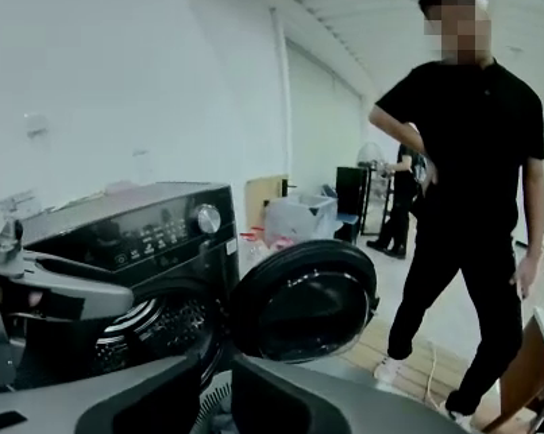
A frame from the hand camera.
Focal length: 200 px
Quick sanity check: the spot at <294, 105> more than 1.1 meters out from the camera? (yes/no) Yes
Order the spot at <307, 174> and the spot at <107, 128> by distance to the camera: which is closest? spot at <107, 128>
Estimate the distance that separates the spot at <316, 361> and the spot at <307, 174>. [m] A rough figure will do. 2.2
Which would the camera see as farther away: the spot at <263, 136> or the spot at <367, 227>? spot at <367, 227>
Distance of the spot at <316, 361> from camera < 0.4 meters? (yes/no) No
Is it more than 4.9 meters from the camera to the spot at <347, 223>? (yes/no) No
how far away is the spot at <263, 136> from the spot at <347, 223>
[m] A rough figure will do. 1.5
